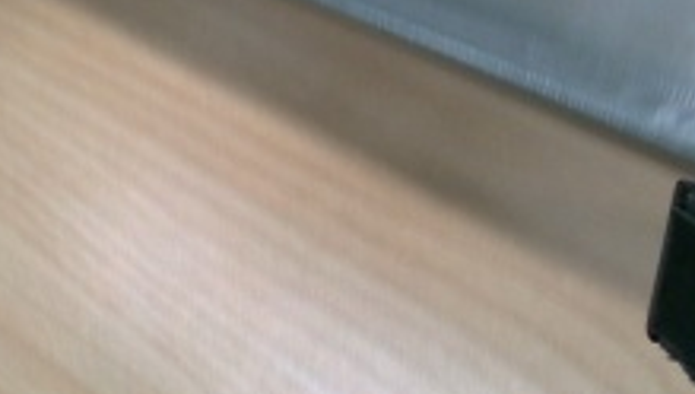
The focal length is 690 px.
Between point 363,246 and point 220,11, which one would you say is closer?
point 363,246

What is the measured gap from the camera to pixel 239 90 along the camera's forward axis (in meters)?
0.257

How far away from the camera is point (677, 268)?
0.088 meters

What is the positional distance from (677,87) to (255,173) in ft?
0.488

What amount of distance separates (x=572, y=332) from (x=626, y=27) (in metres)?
0.133

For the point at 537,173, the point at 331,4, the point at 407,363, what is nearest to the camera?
the point at 407,363

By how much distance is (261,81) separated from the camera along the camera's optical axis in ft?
0.853

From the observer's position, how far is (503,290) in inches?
8.12

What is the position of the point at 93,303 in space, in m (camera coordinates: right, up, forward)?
(-0.077, -0.032, 0.202)

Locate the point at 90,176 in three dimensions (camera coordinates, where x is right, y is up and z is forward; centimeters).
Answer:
(-9.0, 0.7, 23.1)

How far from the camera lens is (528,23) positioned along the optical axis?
0.907 ft

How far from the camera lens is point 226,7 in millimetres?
288

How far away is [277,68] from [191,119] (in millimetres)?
40

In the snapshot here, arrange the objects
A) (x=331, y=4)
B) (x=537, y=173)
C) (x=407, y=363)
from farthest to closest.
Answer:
1. (x=331, y=4)
2. (x=537, y=173)
3. (x=407, y=363)

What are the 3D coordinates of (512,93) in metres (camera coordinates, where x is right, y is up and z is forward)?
(0.057, 0.037, 0.254)

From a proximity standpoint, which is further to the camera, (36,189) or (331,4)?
(331,4)

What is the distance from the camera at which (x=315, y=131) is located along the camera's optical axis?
0.800ft

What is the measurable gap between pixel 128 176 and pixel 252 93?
0.056 metres

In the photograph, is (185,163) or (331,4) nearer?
(185,163)

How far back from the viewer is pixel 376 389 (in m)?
0.188

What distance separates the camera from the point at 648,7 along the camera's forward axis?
28.1 cm

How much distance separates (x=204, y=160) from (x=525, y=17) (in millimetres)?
138

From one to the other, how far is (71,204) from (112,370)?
6.4 centimetres
